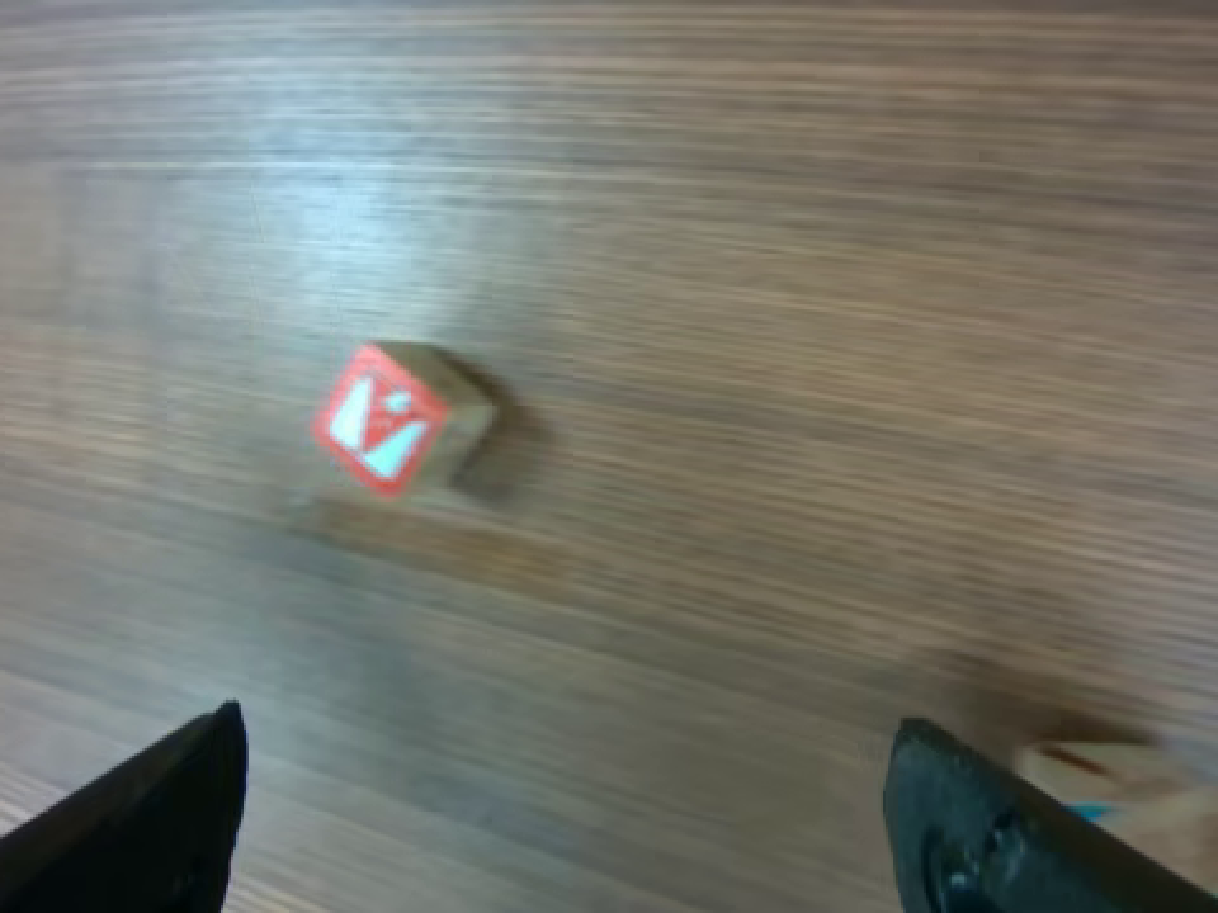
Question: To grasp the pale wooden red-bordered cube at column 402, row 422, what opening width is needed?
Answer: Somewhere near 4.1 centimetres.

